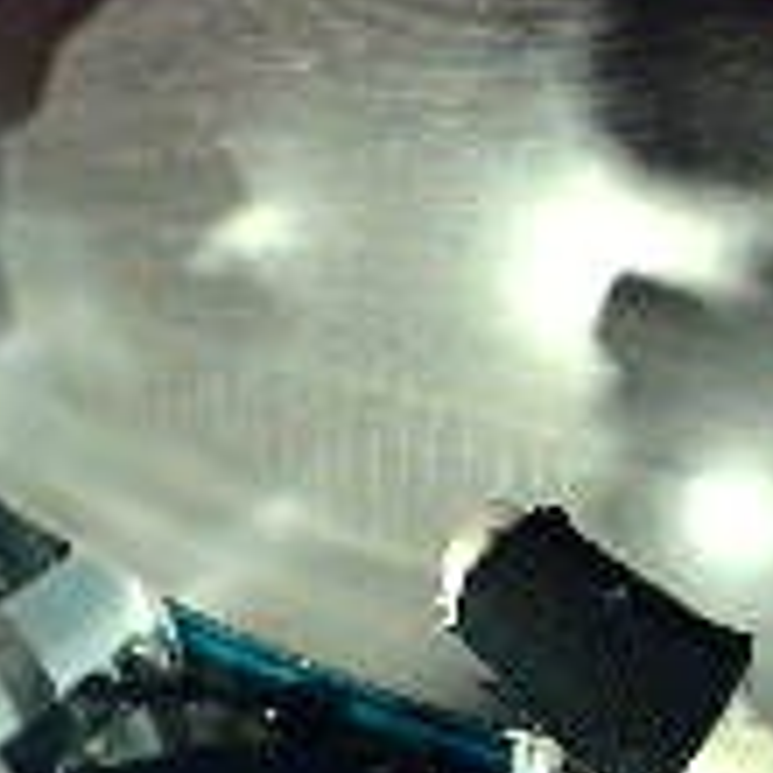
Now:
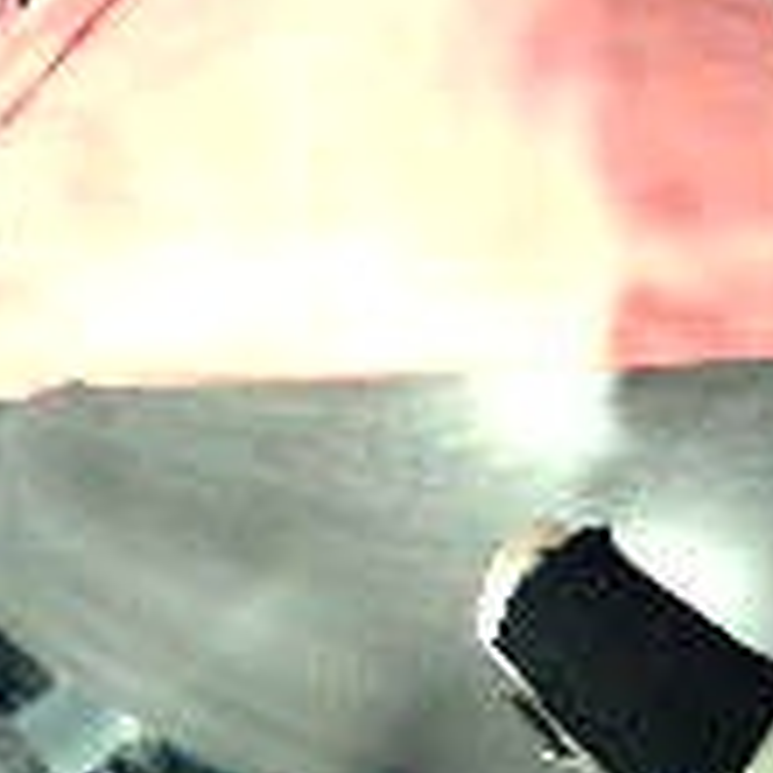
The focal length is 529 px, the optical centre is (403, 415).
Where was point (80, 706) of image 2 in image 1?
[80, 588]
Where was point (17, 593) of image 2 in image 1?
[4, 429]
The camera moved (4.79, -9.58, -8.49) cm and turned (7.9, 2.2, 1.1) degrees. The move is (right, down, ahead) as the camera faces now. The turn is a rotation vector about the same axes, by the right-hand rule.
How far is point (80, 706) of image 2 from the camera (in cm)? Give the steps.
In image 1: (80, 588)
Lens distortion: too large to triangulate
Depth ≈ 45.6 cm
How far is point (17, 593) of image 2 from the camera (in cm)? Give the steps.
In image 1: (4, 429)
Lens distortion: too large to triangulate
Depth ≈ 37.3 cm
